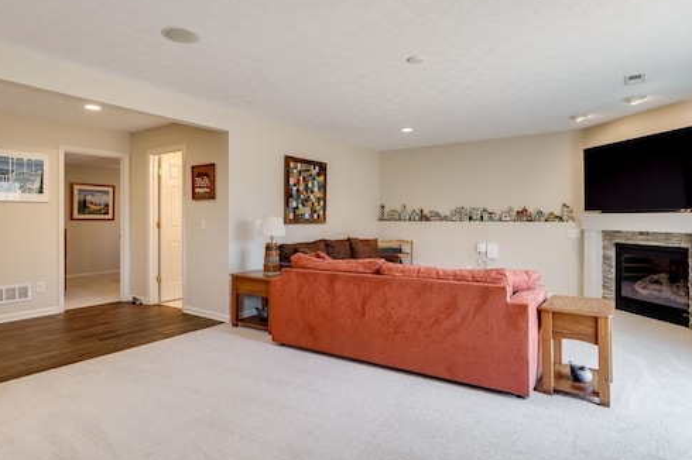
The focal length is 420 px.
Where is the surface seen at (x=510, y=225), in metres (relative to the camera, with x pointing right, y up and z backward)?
(2.37, 0.08, -6.13)

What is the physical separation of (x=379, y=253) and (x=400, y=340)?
3.24 m

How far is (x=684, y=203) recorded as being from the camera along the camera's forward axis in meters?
4.34

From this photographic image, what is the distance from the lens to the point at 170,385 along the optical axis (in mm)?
2866

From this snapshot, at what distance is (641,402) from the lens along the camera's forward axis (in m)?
2.73

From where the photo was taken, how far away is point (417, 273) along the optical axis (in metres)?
3.11

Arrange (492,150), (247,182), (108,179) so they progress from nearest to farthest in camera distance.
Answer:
(247,182), (492,150), (108,179)

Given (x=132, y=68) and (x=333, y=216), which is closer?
(x=132, y=68)

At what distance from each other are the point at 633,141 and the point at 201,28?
4703 mm

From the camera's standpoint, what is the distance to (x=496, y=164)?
6.27 metres

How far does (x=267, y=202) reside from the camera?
5050 millimetres

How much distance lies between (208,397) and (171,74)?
8.32ft

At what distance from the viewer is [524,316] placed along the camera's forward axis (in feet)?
8.80

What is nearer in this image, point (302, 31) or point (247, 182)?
point (302, 31)

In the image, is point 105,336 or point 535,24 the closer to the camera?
point 535,24

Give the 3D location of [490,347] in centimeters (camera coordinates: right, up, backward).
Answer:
(94, -76, -279)

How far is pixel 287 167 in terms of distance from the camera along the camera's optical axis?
529 centimetres

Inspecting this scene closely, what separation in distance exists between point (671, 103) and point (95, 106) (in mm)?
6032

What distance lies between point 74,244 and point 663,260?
9.34 metres

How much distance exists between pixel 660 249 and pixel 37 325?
273 inches

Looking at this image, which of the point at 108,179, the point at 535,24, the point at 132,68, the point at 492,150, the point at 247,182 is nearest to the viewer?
the point at 535,24

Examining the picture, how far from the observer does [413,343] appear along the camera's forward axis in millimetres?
3076

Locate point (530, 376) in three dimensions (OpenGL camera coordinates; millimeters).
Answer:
(1159, -917, -2719)
